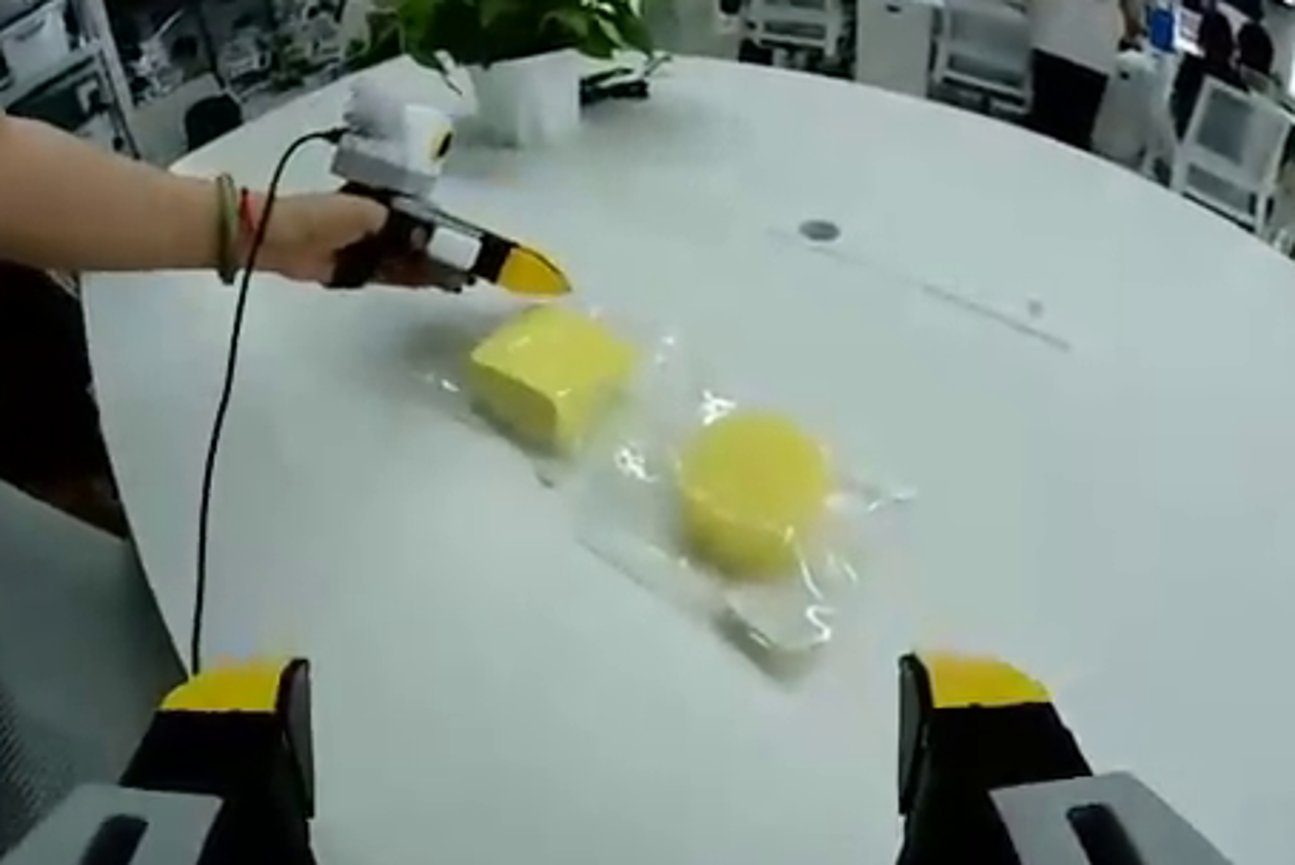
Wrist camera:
A straight line from the square block near column 551, row 366 to the white table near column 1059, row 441 would be 34.0 cm long.
Depth-wise, of the square block near column 551, row 366 and the potted plant, the nearer is the square block.
Measured from the camera, the round block near column 754, row 489 is 28.3 cm away.
The physical width of the square block near column 551, row 366 comes out to 9.5 cm.
